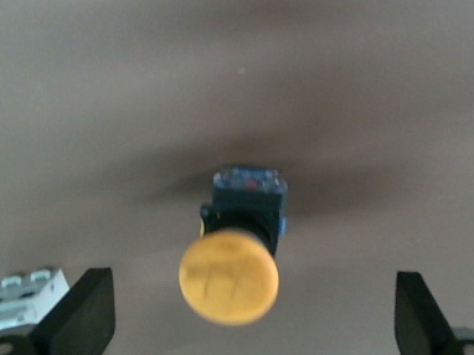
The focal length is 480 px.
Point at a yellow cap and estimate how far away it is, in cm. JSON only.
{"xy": [228, 269], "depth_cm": 18.4}
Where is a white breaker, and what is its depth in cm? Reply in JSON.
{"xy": [24, 297], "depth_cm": 25.0}
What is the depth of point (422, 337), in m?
0.117
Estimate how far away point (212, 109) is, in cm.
24.6
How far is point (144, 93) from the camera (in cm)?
24.3
